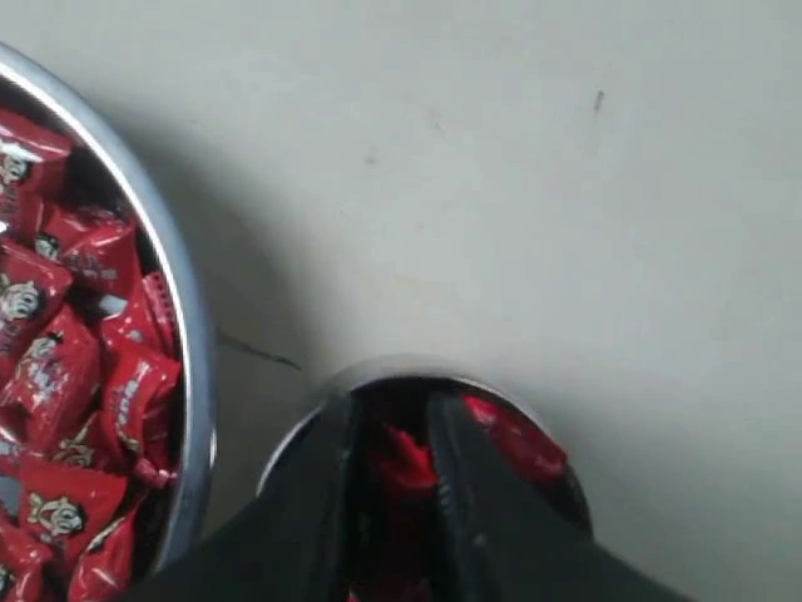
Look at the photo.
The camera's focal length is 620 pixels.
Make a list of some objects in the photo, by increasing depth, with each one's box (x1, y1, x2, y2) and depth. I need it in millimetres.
1. red candy packet: [68, 504, 138, 602], 163 mm
2. red candy packet: [102, 336, 180, 479], 166 mm
3. red candy packet: [19, 457, 127, 574], 168 mm
4. red candy packet: [0, 305, 100, 453], 168 mm
5. large metal bowl: [0, 44, 216, 571], 170 mm
6. red candy packet: [50, 411, 125, 473], 174 mm
7. red candy packet: [134, 404, 175, 488], 177 mm
8. red candy packet: [35, 204, 140, 297], 180 mm
9. red candy packet: [100, 272, 175, 357], 183 mm

